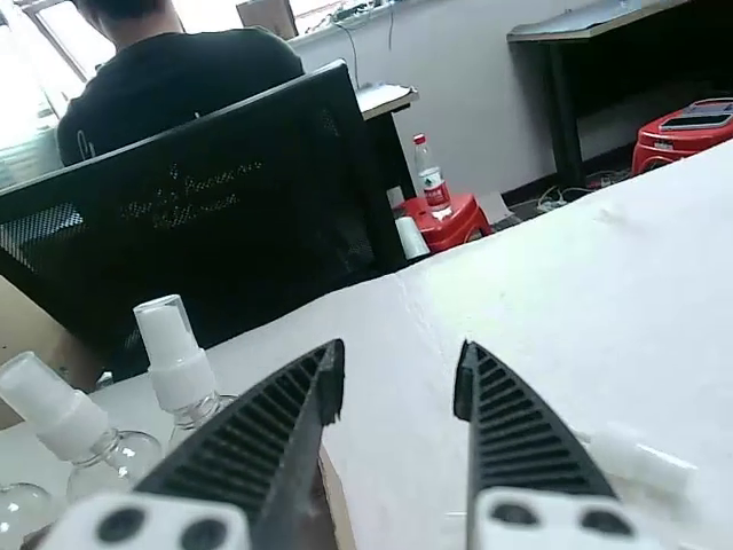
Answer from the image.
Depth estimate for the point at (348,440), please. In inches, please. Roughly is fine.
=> 12 inches
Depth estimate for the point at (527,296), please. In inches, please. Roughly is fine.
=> 15 inches
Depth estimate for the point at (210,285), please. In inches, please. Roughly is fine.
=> 25 inches
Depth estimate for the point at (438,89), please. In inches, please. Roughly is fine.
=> 69 inches
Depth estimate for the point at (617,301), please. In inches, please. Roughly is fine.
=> 13 inches
